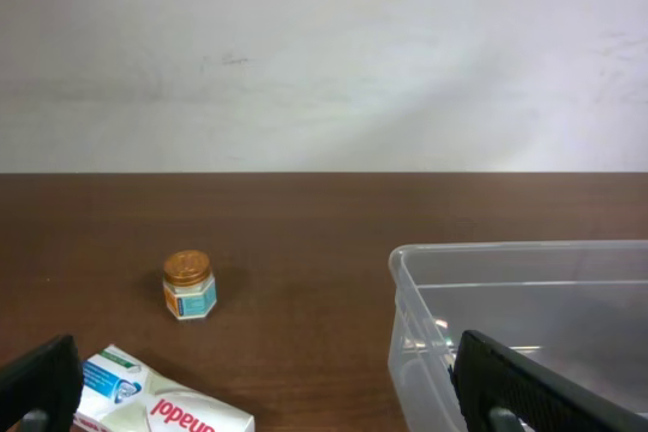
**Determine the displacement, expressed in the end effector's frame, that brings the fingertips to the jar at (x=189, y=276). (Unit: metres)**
Move the gripper 0.068 metres left, 0.115 metres down and 0.198 metres forward.

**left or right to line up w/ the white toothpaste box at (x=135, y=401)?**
The answer is left.

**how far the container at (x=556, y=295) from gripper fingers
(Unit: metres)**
approx 0.288 metres

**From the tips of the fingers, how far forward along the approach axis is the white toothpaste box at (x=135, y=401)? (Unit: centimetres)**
It's 9.3 centimetres.

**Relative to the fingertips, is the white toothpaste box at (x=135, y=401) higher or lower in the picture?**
In the picture, the white toothpaste box at (x=135, y=401) appears lower than the fingertips.

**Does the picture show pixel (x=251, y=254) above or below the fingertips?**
Pixel (x=251, y=254) appears above the fingertips in the picture.

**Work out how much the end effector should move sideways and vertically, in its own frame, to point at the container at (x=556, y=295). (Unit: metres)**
Shift 0.212 metres right and 0.107 metres down.

